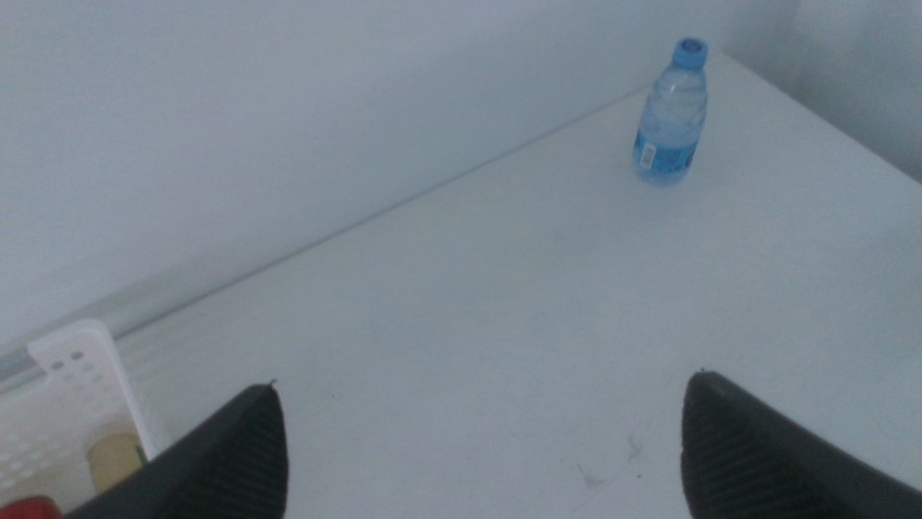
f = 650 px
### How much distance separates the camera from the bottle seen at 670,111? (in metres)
about 0.674 metres

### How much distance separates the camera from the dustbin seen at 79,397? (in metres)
about 0.528 metres

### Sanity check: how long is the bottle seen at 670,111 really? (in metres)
about 0.154 metres

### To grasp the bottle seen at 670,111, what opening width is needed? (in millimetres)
about 64 millimetres

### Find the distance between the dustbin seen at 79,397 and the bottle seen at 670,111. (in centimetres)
about 60.2 centimetres

